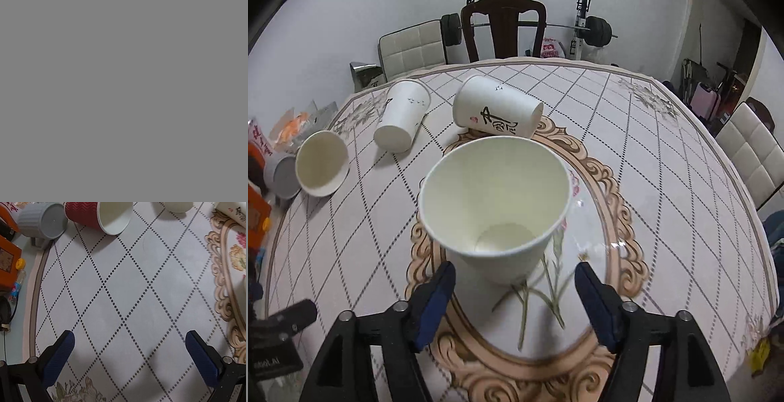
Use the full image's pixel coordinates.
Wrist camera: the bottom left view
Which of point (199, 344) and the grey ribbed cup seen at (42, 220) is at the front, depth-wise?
Point (199, 344).
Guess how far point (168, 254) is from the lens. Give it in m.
0.187 meters.
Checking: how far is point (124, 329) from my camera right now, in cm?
18.2 centimeters.
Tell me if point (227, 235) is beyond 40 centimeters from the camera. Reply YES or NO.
NO.
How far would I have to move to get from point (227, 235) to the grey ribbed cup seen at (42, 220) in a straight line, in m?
0.338 meters.
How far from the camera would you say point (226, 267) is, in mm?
164 millimeters.
